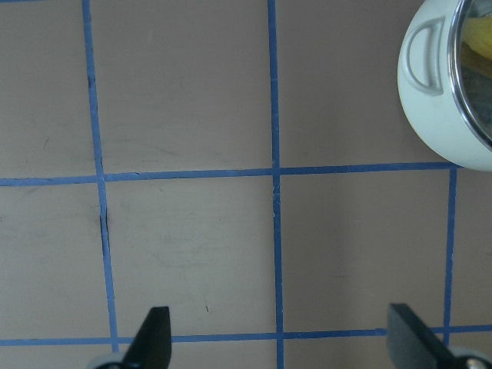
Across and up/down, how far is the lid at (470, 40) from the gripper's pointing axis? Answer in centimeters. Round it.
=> 23 right, 19 up
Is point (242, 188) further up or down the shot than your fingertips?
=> up
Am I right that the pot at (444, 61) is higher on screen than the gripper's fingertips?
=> yes
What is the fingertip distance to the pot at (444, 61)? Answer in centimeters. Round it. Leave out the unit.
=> 31
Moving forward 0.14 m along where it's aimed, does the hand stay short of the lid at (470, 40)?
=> yes
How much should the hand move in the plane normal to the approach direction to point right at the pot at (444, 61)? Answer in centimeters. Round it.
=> 18 right, 16 up
